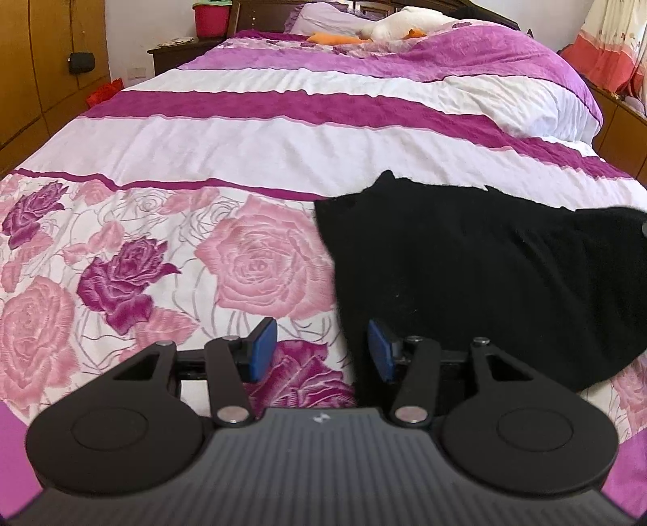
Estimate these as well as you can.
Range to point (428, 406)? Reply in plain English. The camera is 6.1 cm from point (428, 406).
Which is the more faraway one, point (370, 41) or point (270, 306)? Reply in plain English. Point (370, 41) is the farther one.
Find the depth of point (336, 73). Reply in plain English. Roughly 76.6 cm from the viewpoint.
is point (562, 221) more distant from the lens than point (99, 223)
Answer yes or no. yes
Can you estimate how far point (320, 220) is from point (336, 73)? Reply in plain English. That's roughly 70.2 cm.
